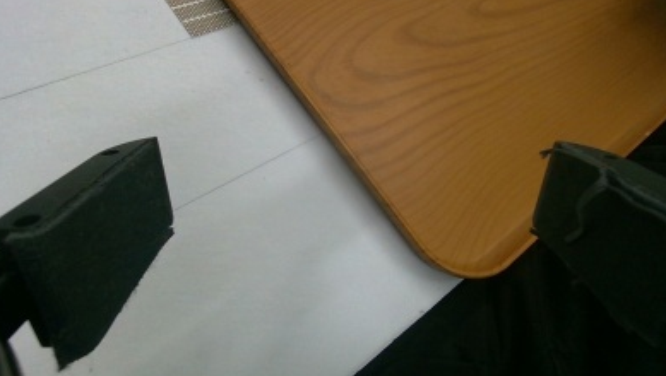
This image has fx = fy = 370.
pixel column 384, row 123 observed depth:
21 centimetres
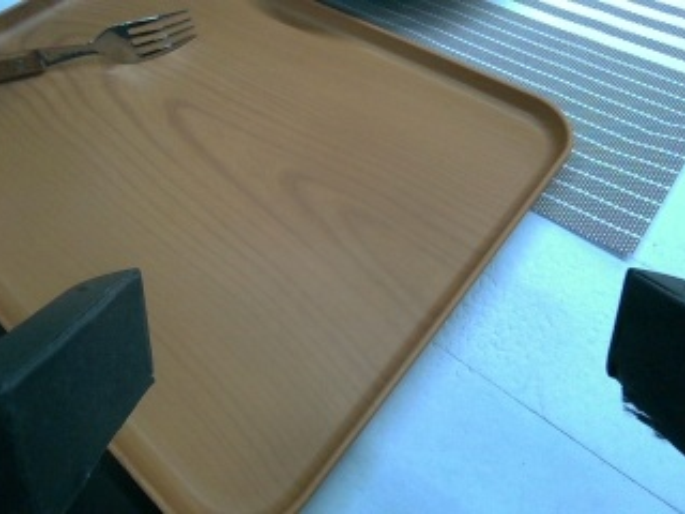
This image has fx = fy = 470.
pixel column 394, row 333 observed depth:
20 centimetres
